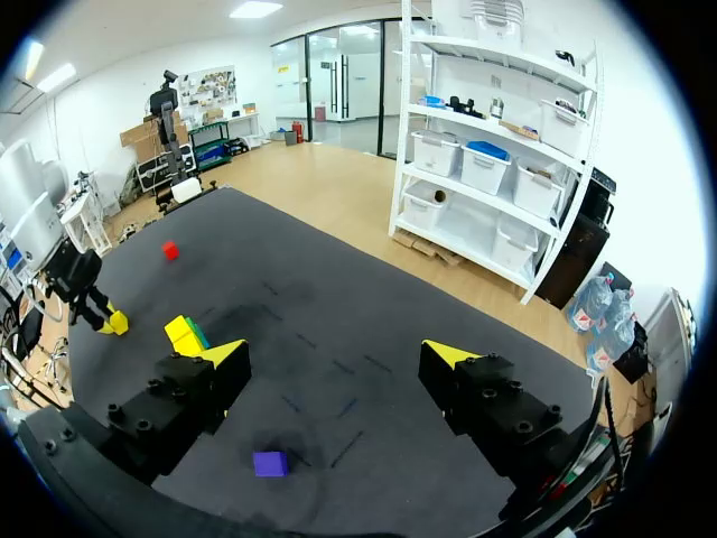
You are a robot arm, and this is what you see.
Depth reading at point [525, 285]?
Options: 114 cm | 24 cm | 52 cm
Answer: 114 cm
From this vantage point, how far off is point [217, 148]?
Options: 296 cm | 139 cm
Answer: 296 cm
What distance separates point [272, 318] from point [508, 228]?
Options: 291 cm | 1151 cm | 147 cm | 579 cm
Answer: 147 cm
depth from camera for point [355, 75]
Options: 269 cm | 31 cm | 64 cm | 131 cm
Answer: 269 cm
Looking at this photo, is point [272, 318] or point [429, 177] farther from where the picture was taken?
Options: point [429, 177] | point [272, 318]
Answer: point [429, 177]
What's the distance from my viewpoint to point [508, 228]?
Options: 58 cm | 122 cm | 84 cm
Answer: 122 cm
